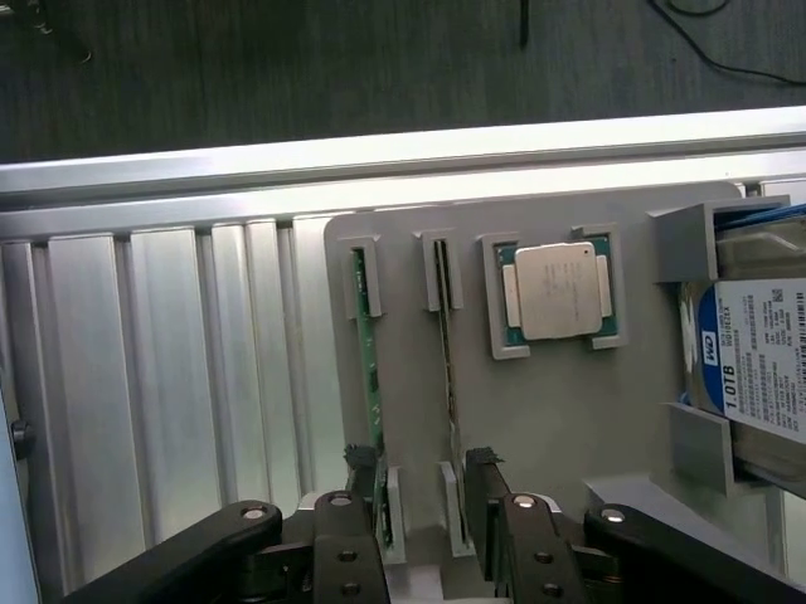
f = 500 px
The breadth of the silver processor chip at (558, 276) is about 3.8 centimetres.
The silver processor chip at (558, 276) lies at roughly 22.7 centimetres from the camera.
